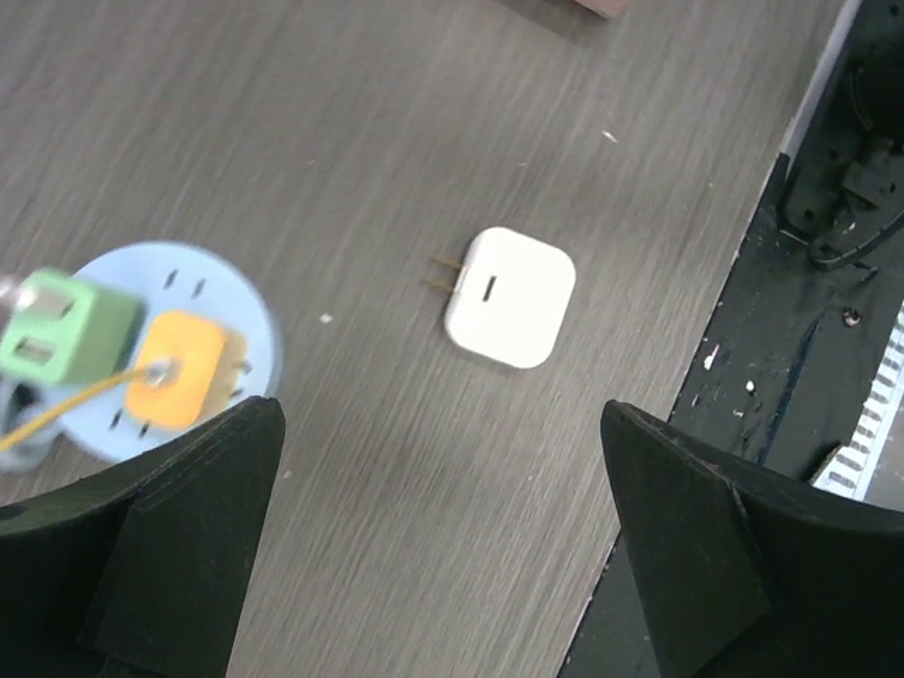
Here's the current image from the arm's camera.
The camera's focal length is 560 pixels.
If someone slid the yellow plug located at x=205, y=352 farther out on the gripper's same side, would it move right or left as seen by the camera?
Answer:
left
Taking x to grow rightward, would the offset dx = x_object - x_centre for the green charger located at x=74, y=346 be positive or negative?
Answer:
negative
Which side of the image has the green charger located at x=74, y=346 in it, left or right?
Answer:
left
